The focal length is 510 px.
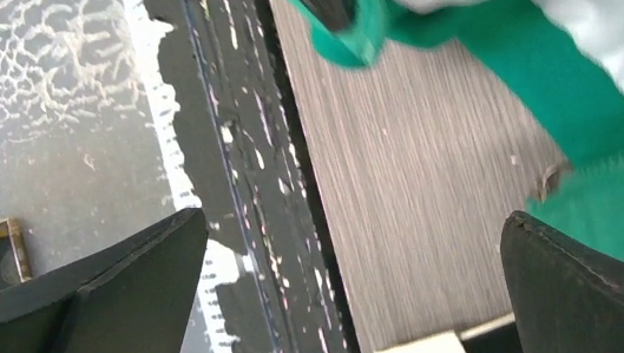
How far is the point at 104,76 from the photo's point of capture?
444mm

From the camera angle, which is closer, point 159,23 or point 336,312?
point 336,312

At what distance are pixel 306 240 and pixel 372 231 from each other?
0.052 metres

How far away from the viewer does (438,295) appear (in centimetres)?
29.8

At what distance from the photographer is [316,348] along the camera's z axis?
1.168 feet

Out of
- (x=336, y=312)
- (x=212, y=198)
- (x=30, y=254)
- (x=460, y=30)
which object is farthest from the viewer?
(x=30, y=254)

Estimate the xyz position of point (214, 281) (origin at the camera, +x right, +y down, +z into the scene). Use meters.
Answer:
(-0.074, 0.080, 0.402)

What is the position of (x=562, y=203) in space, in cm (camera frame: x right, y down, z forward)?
(10.2, 1.1, 20.0)

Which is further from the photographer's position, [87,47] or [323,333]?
[87,47]

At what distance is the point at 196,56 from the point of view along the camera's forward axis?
0.379 m

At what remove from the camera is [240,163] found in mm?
374

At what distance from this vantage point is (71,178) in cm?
49.1

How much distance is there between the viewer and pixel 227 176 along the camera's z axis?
1.242 feet

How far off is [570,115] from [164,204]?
0.310 meters

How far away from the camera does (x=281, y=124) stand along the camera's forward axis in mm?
348

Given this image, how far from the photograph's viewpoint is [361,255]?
0.325 metres

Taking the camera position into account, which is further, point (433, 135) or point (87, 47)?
point (87, 47)

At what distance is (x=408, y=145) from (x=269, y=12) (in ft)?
0.440

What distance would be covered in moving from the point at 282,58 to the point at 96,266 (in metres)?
0.259

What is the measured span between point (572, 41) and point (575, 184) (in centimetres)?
8.4

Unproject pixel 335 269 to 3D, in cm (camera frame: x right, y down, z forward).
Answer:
(1.7, 6.2, 34.5)

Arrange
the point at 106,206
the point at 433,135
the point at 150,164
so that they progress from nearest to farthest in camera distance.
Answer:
the point at 433,135 < the point at 150,164 < the point at 106,206

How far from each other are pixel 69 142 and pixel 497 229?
392 millimetres
